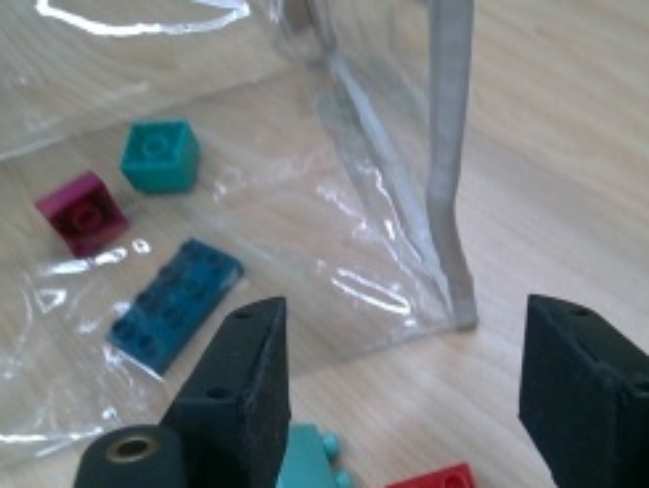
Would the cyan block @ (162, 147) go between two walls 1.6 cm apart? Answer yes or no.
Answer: No
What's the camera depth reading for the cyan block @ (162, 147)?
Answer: 29.8 cm
